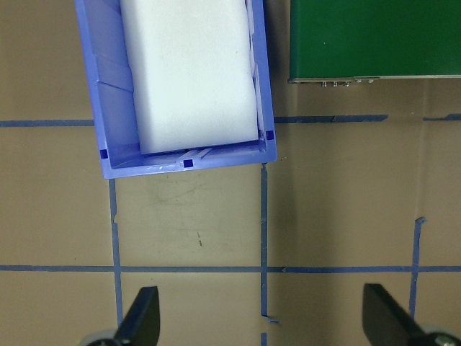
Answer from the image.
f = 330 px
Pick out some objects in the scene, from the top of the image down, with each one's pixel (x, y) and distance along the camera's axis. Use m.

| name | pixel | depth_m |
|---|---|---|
| blue plastic bin | [101, 24] | 0.393 |
| white foam block | [189, 61] | 0.459 |

